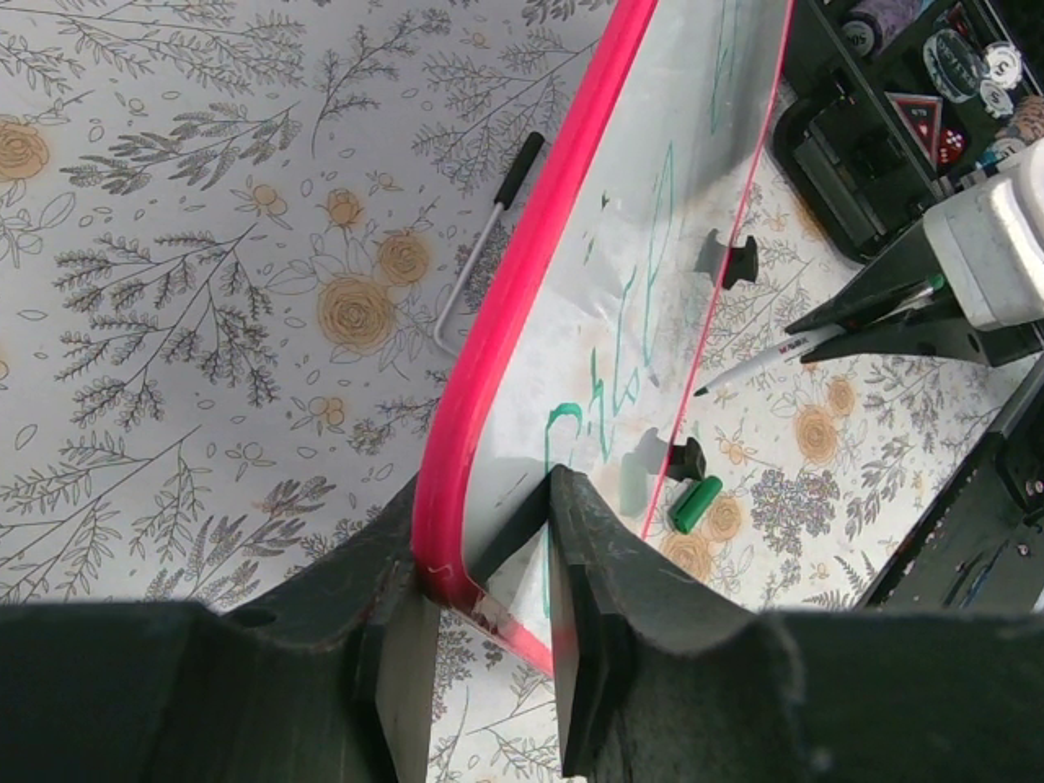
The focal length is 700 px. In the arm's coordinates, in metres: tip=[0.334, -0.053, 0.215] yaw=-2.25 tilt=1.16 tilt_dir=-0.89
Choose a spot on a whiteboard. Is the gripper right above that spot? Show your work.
Whiteboard: pixel (570, 382)
Going straight down, the gripper lands at: (503, 487)
Offset right in the image ~ 0.005 m
Offset up in the image ~ 0.019 m
Image right, in the arm's axes = (cos(yaw), sin(yaw)) = (cos(-2.25), sin(-2.25)) = (-0.628, -0.778)
Image up, in the arm's axes = (-sin(yaw), cos(yaw)) = (0.778, -0.628)
Move = offset right * image right + offset up * image up = 0.005 * (-0.628, -0.778) + 0.019 * (0.778, -0.628) = (0.012, -0.016) m
Target = tip + move = (0.334, -0.053) + (0.012, -0.016) = (0.346, -0.069) m
Distance to move = sqrt(0.012**2 + (-0.016)**2) = 0.02000 m
Lined up (within 0.02 m)? 0.02000 >= 0.02, so no
